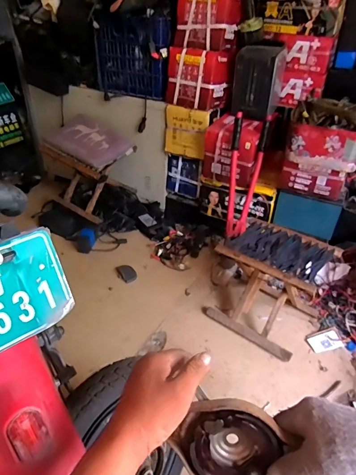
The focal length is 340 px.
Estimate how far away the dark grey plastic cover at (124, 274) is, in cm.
133.0
